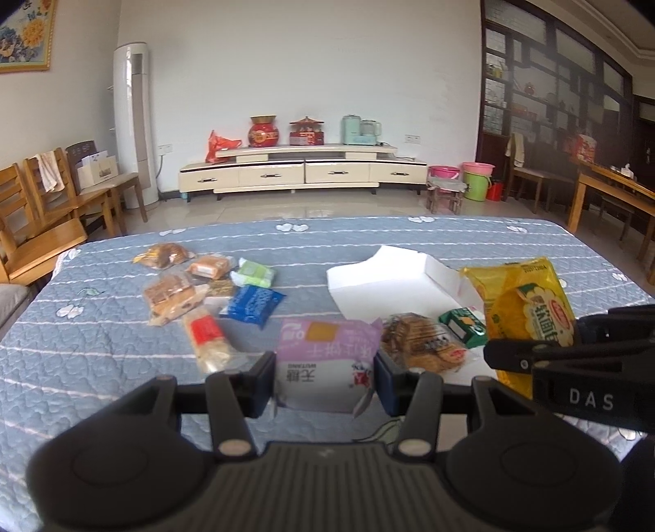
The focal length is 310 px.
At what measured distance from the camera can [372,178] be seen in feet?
8.064

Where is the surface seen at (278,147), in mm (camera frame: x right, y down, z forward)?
(-389, -1133, 2276)

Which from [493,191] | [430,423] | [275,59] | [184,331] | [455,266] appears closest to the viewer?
[430,423]

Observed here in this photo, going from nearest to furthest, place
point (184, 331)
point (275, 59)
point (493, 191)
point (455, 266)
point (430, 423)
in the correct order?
point (430, 423)
point (184, 331)
point (455, 266)
point (275, 59)
point (493, 191)

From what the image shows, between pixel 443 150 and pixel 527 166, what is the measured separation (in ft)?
3.218

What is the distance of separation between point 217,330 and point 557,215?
3.254 m

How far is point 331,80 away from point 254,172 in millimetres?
1037

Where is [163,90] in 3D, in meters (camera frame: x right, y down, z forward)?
(-1.417, -1.709, 1.968)

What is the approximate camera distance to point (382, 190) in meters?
2.630

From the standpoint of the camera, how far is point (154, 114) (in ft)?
6.769

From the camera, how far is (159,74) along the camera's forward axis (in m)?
1.876

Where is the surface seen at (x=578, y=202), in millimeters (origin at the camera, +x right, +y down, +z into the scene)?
(1843, -620, 1607)

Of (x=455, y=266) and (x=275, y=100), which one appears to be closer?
(x=455, y=266)

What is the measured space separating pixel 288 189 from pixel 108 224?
144.5cm

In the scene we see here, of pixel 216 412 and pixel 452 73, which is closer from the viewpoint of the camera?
pixel 216 412

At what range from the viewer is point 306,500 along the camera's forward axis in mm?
45

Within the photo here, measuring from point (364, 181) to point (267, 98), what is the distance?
43.75 inches

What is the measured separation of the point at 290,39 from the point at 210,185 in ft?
4.762

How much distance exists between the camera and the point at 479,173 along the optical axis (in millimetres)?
2397

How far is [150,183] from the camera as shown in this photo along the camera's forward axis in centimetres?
223.4

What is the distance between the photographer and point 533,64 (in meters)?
2.054

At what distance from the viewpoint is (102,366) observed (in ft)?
0.857
